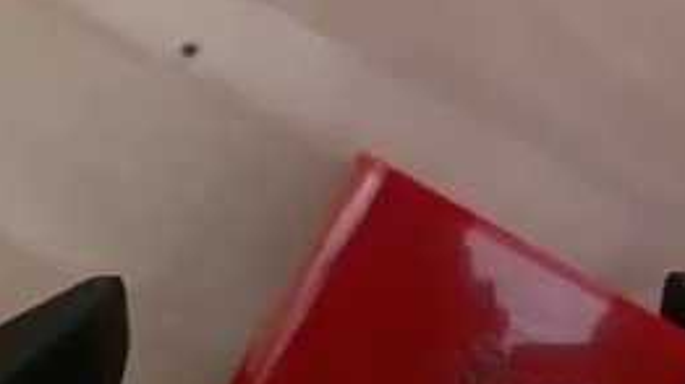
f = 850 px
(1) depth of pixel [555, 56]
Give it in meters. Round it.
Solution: Depth: 0.12 m.
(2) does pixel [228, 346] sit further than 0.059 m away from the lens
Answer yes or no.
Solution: Yes.
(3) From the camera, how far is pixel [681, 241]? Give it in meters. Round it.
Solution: Close to 0.12 m.
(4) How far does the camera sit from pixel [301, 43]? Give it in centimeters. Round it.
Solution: I'd estimate 11 cm.
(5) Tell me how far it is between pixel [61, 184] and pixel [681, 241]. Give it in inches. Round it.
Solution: I'd say 3 in.
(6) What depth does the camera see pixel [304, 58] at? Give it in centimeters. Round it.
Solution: Roughly 11 cm.
